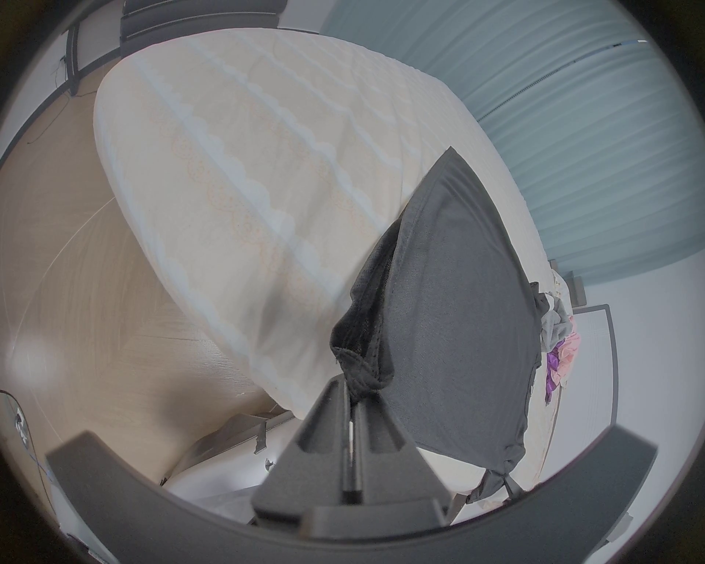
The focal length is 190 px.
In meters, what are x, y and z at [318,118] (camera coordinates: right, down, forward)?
(-0.035, -0.170, 0.160)

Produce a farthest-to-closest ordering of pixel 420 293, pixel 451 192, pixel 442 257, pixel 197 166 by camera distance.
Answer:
pixel 451 192, pixel 442 257, pixel 420 293, pixel 197 166

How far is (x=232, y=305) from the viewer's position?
0.107 meters

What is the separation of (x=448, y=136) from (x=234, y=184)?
0.479 m

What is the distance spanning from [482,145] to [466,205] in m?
0.653

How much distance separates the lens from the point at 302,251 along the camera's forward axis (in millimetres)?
129

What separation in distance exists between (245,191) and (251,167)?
0.022m

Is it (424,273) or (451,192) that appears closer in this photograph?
(424,273)

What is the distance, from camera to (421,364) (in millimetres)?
157

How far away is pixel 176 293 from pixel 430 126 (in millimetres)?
485

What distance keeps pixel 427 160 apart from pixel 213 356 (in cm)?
62.6

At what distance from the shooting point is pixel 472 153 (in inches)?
16.54

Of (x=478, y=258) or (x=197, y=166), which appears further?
(x=478, y=258)

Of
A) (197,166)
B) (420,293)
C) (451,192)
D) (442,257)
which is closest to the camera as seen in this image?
(197,166)

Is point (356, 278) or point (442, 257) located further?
point (442, 257)

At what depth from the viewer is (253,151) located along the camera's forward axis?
0.394 ft

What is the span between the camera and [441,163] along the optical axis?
10.21 inches

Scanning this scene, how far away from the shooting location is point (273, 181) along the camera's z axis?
12.5 cm

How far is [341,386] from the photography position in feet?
0.257

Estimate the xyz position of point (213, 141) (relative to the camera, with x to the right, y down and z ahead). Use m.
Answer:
(-0.106, -0.107, 0.105)

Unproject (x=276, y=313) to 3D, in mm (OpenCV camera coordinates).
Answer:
(-48, 20, 116)

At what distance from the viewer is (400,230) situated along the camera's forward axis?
167 mm

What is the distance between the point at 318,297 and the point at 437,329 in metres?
0.124
